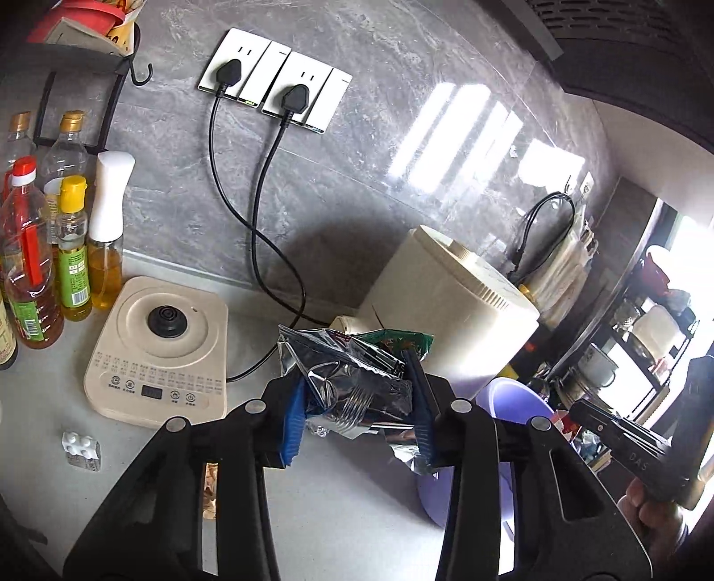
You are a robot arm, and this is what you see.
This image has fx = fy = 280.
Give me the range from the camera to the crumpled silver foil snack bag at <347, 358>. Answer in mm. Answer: Maybe 111 millimetres.
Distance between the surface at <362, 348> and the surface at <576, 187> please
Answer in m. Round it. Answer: Around 0.74 metres, point to point.
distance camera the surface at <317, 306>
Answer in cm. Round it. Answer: I'd estimate 47 centimetres.
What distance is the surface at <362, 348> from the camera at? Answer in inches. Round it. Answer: Its depth is about 5 inches.
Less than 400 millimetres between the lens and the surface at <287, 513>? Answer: Yes.
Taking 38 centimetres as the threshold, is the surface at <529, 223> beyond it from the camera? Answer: Yes.
